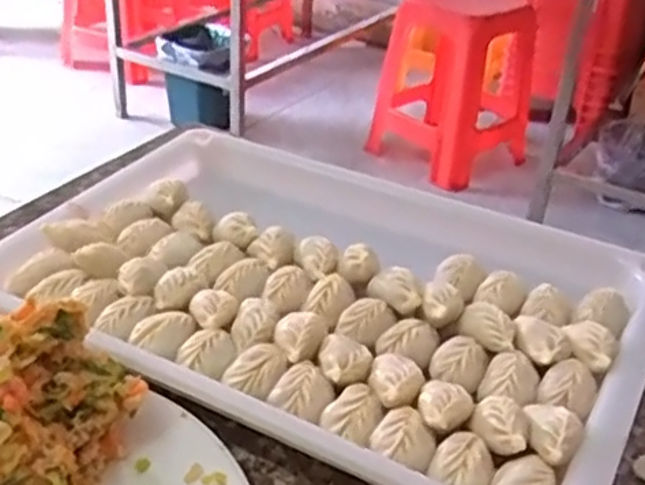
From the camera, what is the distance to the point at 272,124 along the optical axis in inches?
90.73

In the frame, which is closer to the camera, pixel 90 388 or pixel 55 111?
pixel 90 388

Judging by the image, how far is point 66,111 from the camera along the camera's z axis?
2.591 meters

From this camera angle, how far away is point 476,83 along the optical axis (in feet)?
7.265

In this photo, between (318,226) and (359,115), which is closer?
(318,226)

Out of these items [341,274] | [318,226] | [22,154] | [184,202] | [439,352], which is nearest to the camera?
[439,352]

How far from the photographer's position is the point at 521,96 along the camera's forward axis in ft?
7.997

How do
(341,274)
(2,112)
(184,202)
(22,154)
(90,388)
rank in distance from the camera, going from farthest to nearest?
(2,112) → (22,154) → (184,202) → (341,274) → (90,388)

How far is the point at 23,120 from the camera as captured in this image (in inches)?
102.92

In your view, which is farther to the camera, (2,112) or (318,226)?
(2,112)

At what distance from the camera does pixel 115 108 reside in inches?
99.90

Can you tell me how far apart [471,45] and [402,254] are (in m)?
1.682

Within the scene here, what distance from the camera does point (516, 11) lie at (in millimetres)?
2191

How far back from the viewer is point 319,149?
7.496ft

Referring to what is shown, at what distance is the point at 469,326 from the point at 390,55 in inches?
83.44

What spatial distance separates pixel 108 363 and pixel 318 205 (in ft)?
0.883

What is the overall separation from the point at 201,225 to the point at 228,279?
65mm

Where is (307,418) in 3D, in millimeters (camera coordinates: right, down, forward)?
(-7, 88, 402)

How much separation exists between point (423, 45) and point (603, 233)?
96.7 cm

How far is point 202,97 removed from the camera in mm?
2324

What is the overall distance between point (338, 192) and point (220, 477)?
283mm

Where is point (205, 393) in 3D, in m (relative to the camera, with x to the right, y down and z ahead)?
(-0.060, 0.077, 0.412)

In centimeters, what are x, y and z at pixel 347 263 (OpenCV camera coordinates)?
(1.5, 1.3, 51.1)
